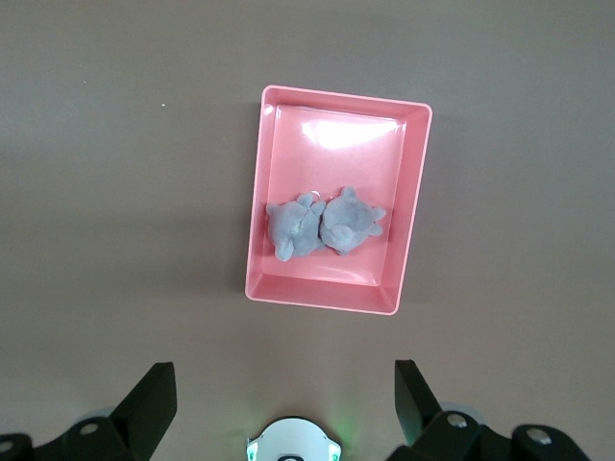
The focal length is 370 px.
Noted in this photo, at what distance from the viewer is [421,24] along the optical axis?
582 millimetres

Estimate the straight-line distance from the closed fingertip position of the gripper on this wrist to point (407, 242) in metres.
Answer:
0.44

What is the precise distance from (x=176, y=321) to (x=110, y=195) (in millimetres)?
259

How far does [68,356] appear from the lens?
2.369 ft

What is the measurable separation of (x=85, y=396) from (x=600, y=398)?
1.02 m

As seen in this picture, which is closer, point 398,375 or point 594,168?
point 398,375

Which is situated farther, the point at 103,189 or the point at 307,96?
the point at 103,189

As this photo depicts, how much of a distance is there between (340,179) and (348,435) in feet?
1.69

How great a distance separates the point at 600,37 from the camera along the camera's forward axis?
1.907 ft

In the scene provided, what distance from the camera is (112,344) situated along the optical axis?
2.343 ft

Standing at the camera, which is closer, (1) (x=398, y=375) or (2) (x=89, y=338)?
(1) (x=398, y=375)

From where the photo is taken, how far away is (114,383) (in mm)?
733

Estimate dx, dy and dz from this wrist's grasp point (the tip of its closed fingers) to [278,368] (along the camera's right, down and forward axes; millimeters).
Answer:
(-50, 204, 554)

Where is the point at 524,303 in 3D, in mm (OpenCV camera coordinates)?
(395, 131, 681)

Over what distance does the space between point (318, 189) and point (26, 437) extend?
22.36 inches

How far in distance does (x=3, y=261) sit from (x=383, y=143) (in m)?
0.72

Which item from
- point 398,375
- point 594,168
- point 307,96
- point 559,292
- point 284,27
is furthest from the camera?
point 559,292

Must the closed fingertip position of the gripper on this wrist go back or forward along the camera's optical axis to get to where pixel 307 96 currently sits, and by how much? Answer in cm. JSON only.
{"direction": "forward", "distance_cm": 38.5}

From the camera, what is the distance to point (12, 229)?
0.67 meters

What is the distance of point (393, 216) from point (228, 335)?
1.244ft

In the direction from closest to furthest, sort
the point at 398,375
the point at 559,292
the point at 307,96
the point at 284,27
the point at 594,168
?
the point at 398,375 < the point at 307,96 < the point at 284,27 < the point at 594,168 < the point at 559,292

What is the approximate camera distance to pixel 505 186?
0.64 m

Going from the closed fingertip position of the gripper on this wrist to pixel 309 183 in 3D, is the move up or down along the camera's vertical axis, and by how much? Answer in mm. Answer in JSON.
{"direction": "up", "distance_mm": 143}

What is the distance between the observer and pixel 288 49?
594 millimetres

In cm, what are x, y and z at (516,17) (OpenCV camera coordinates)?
(32.4, -33.6, 57.7)

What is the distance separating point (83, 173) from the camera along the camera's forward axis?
0.64 meters

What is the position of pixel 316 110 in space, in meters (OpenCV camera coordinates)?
(0.011, -0.200, 0.614)
